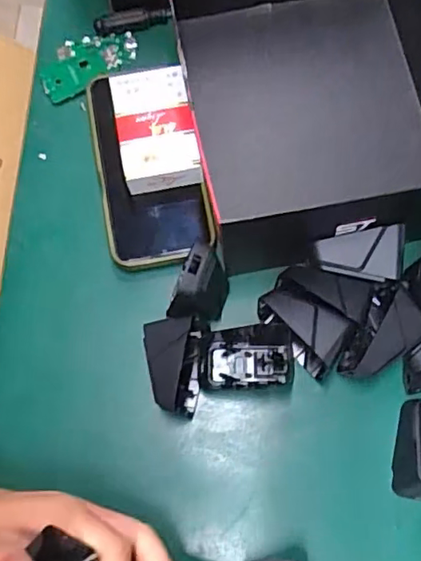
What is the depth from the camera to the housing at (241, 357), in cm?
37.6
